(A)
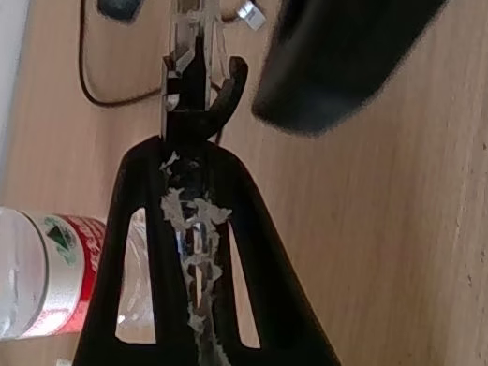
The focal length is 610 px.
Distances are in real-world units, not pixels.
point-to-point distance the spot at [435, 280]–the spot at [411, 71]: 11 cm
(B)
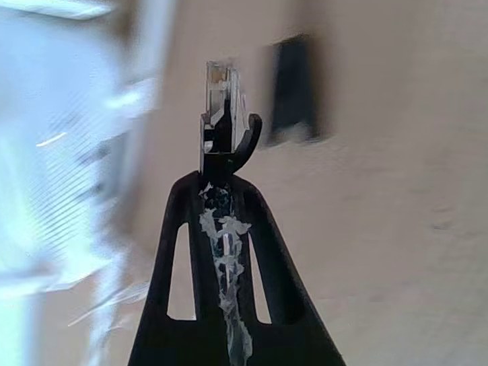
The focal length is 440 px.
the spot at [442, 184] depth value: 24 cm
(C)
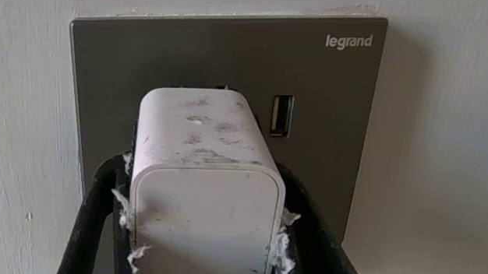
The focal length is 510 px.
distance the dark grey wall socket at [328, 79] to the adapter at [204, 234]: 7 cm
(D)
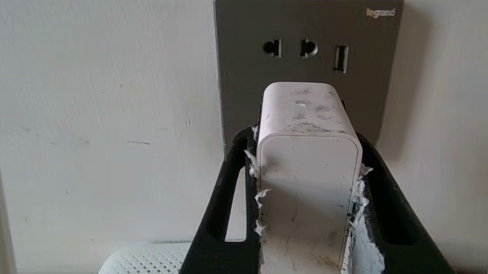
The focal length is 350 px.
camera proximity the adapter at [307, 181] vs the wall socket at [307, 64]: the adapter
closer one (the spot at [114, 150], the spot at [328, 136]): the spot at [328, 136]
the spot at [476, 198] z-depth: 21 cm
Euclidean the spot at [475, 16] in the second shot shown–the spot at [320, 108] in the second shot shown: 8 cm
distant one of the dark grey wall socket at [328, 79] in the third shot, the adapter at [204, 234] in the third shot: the dark grey wall socket
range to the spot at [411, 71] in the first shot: 34 cm
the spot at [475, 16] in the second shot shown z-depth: 21 cm
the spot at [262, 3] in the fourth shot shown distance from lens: 16 cm
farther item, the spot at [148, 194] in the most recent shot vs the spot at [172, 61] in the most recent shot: the spot at [148, 194] in the most recent shot
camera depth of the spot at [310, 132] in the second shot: 27 cm
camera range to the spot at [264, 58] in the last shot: 17 cm
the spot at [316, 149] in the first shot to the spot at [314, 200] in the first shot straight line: 3 cm
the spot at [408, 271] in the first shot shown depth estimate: 32 cm
